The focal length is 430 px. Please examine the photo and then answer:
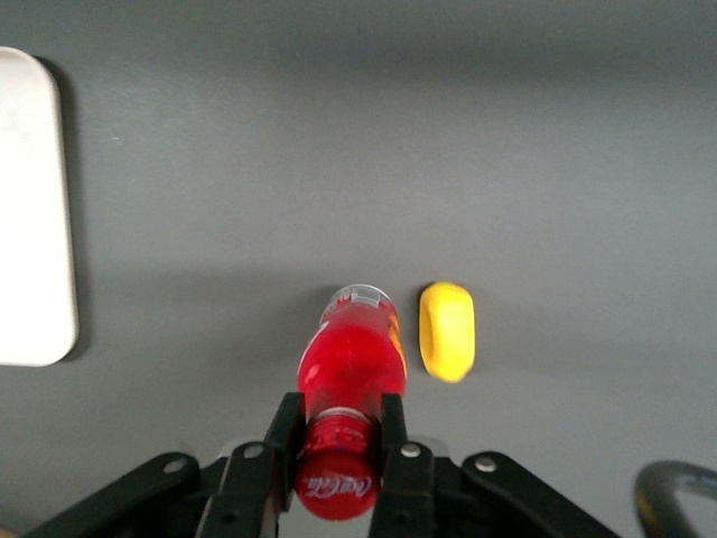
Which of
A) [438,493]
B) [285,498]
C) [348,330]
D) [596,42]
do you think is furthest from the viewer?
[596,42]

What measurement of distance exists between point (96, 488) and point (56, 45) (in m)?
0.403

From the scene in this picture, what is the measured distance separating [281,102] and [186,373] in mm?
255

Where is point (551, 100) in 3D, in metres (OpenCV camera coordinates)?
(0.151, -0.136, 0.344)

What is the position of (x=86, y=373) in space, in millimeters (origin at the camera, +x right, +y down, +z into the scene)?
(-258, 97, 398)

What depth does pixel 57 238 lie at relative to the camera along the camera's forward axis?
37.3cm

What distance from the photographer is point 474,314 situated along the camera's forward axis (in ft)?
1.235

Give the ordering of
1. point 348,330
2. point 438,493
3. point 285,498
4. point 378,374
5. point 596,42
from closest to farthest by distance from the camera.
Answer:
point 438,493 → point 285,498 → point 378,374 → point 348,330 → point 596,42

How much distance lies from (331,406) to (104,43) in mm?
364

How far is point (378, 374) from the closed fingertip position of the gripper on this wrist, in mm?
26

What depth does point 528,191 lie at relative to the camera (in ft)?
1.171

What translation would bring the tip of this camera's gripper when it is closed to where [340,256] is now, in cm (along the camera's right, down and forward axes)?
(-1.1, -6.5, 21.6)

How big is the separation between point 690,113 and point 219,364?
0.450 meters

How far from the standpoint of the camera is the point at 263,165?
1.179ft

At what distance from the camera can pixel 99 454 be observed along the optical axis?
1.352 ft

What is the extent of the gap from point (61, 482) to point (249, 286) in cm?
27.9

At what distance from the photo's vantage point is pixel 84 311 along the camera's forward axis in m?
0.387

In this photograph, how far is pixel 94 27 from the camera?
0.344 m

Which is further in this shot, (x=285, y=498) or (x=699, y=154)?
(x=699, y=154)

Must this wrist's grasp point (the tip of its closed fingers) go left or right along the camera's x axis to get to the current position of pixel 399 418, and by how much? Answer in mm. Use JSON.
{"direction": "right", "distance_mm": 20}

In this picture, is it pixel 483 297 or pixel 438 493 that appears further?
pixel 483 297

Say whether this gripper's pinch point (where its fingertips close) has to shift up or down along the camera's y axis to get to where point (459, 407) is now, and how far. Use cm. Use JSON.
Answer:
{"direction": "down", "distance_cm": 7.2}

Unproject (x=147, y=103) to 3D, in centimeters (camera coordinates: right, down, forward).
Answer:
(-17.9, -13.7, 35.3)

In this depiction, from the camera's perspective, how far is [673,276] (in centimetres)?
36.6

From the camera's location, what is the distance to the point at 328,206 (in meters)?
0.364

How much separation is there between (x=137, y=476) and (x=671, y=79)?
430 mm
